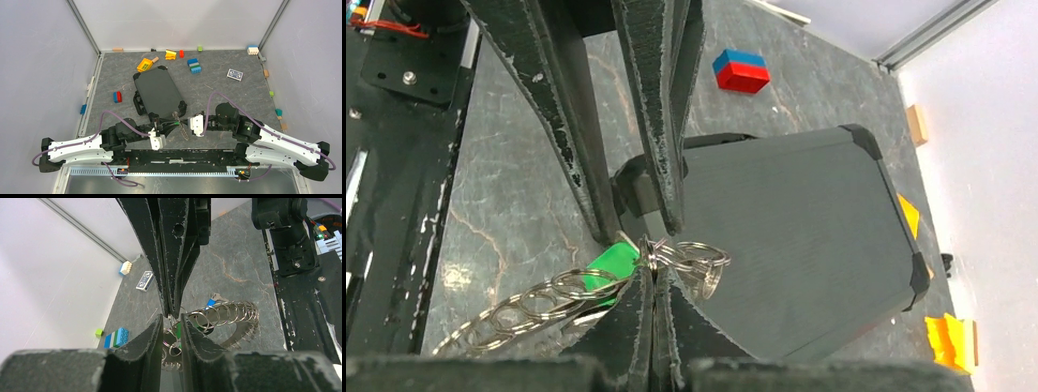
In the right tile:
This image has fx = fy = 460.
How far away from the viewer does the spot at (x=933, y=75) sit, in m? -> Maybe 0.871 m.
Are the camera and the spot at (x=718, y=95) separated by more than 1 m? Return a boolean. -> False
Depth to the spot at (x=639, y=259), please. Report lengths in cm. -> 14.7 cm, roughly.
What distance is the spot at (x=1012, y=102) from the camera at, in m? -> The camera is 0.744 m from the spot at (x=1012, y=102).
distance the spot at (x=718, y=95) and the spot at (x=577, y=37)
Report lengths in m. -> 0.462 m or so.
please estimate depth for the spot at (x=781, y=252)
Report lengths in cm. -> That's 40.8 cm.
